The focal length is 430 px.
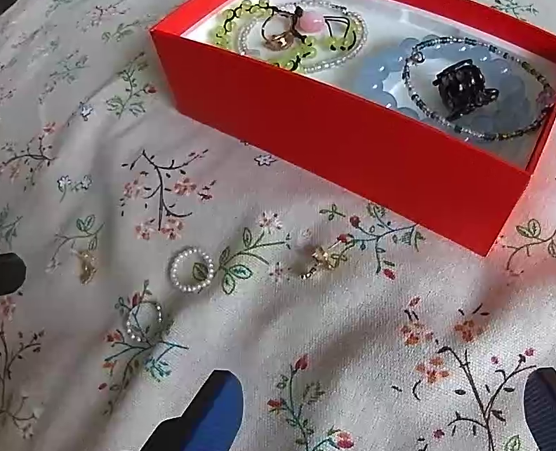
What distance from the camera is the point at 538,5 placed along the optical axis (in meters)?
0.236

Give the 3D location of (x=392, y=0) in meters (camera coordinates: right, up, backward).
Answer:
(0.052, 0.118, -0.197)

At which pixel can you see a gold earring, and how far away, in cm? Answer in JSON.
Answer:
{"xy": [316, 258], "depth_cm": 17.1}

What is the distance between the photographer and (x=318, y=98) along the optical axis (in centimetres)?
15.5

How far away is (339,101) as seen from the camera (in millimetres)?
148

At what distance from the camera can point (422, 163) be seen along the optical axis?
0.476 feet

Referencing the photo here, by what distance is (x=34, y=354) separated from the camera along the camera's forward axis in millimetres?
174

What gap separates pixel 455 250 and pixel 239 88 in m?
0.114

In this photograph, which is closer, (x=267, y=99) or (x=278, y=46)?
(x=267, y=99)

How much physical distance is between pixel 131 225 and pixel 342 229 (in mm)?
99

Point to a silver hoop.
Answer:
(144, 320)

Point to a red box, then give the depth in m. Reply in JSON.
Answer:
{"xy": [354, 146], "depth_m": 0.162}

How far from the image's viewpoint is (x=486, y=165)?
0.126 m

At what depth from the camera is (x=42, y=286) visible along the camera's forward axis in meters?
0.192

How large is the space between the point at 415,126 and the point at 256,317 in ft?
0.303

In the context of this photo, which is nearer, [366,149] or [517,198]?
[517,198]

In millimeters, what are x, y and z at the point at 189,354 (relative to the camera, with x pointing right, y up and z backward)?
(-36, -50, -164)

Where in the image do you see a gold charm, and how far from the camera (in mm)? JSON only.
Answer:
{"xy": [85, 265], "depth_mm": 194}

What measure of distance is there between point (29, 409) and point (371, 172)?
18.2 centimetres

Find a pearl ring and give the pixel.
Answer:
(190, 269)

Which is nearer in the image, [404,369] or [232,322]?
[404,369]

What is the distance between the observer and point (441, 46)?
169mm
